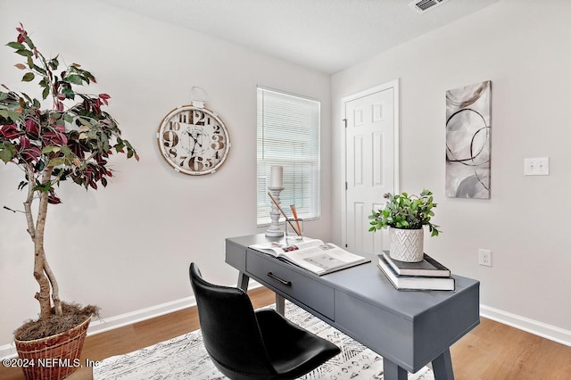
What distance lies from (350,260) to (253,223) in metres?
1.80

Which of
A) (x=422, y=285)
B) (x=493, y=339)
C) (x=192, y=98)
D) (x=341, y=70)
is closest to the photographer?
(x=422, y=285)

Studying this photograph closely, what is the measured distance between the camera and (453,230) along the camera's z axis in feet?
8.38

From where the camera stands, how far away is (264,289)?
9.80ft

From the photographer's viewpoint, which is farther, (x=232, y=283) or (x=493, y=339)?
(x=232, y=283)

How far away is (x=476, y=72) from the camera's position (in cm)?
238

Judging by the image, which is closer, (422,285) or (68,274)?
(422,285)

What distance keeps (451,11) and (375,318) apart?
8.62 feet

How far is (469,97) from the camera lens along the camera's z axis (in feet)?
7.86

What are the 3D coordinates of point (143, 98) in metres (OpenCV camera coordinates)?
(-1.18, -0.76, 2.36)

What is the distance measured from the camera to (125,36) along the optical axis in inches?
89.8

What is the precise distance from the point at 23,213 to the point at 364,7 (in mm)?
2942

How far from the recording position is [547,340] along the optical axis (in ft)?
6.57

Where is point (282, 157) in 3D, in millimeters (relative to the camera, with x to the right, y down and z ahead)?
(-36, -378, 3295)

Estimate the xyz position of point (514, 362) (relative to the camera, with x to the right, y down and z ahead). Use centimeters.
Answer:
(142, 107, 176)

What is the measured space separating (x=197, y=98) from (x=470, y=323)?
257cm

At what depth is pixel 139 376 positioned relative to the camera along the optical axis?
1664mm

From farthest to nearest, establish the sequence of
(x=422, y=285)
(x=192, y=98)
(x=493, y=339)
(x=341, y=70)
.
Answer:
(x=341, y=70), (x=192, y=98), (x=493, y=339), (x=422, y=285)

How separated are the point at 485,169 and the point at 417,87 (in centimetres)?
103

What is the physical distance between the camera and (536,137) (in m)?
2.07

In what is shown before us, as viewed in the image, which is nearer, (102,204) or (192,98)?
(102,204)

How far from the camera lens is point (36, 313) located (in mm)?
1970

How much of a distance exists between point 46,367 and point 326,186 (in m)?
2.98
